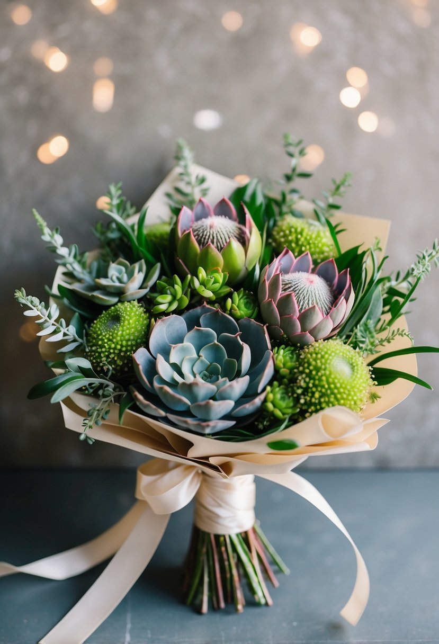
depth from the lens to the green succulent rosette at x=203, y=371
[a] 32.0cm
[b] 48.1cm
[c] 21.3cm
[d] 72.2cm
d
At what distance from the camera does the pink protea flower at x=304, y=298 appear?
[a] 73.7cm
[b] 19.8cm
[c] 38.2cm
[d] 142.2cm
a
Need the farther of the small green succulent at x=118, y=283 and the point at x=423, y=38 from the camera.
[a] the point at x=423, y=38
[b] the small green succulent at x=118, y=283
a
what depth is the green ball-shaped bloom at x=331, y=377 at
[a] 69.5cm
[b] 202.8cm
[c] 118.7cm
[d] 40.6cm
a
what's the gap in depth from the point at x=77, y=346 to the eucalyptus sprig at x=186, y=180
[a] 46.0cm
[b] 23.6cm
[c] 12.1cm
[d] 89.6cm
c
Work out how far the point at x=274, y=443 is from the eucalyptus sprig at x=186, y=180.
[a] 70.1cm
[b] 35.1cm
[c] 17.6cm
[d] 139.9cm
b
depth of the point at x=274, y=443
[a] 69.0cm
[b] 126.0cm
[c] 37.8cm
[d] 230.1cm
a
